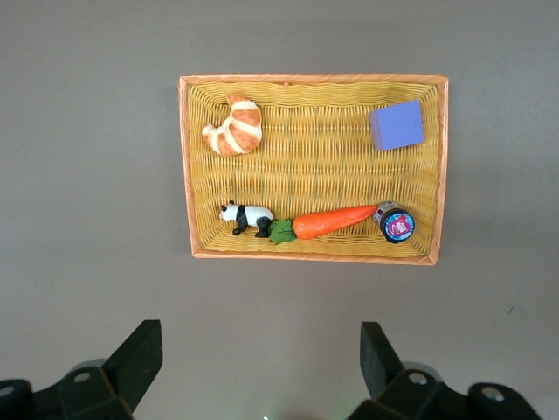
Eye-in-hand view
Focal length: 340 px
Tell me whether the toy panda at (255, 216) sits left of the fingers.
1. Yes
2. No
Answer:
1.
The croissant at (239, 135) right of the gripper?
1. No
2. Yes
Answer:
1.
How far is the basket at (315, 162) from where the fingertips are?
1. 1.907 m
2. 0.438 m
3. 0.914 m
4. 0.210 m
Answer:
2.
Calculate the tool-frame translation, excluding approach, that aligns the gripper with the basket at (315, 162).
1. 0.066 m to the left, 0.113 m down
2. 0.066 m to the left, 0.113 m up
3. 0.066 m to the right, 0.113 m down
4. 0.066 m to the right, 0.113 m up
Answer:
4.
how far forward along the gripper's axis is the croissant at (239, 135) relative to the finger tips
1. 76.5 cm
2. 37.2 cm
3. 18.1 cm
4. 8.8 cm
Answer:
2.
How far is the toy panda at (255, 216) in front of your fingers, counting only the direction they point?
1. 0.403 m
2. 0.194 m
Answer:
1.
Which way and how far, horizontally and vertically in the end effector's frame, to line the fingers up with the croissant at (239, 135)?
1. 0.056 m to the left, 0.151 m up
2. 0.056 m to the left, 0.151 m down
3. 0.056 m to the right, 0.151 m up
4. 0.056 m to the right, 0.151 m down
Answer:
1.
